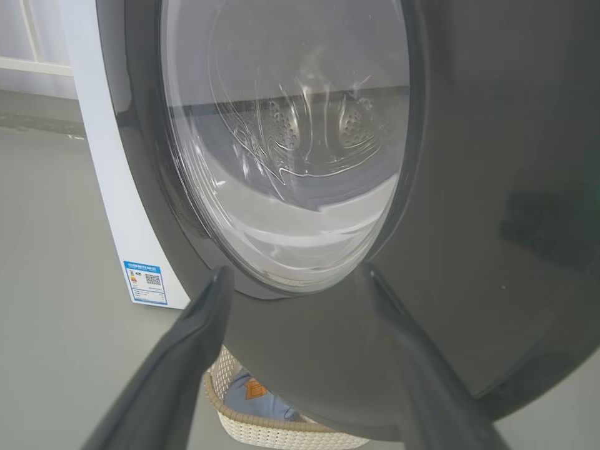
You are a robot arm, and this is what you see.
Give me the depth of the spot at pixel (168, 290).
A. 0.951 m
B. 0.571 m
B.
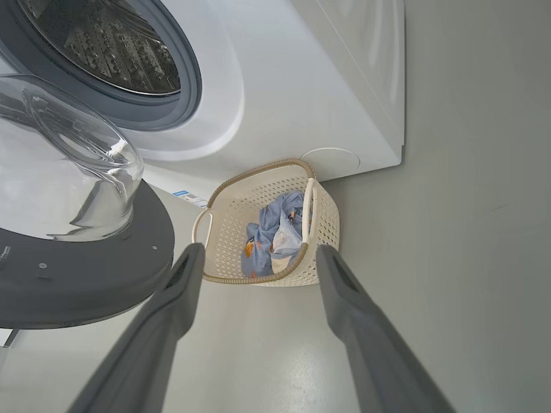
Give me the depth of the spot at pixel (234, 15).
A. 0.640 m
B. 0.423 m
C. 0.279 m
C.
